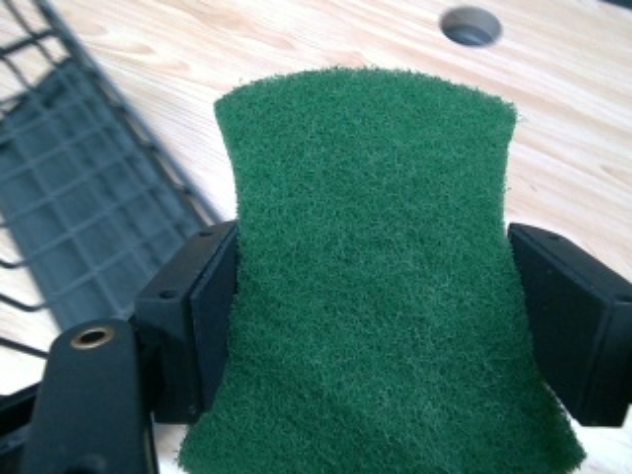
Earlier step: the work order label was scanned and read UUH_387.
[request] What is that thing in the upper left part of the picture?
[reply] A dark wire basket
[request] So how far is the basket at (30, 186) from pixel (299, 423), in centimeters? Round it. Spell it out.
[reply] twenty-seven centimetres
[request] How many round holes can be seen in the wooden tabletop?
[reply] One
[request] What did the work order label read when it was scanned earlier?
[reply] UUH_387
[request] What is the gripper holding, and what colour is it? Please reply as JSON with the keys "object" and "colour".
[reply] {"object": "scouring pad", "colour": "green"}
